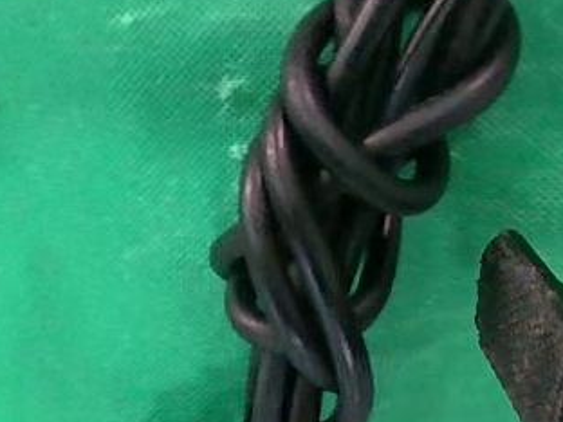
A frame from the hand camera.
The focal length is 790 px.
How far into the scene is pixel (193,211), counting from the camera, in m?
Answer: 0.180 metres
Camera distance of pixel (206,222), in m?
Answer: 0.180 metres
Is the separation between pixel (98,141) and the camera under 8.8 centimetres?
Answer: no
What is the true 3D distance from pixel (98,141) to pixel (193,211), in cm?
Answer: 2.7 centimetres
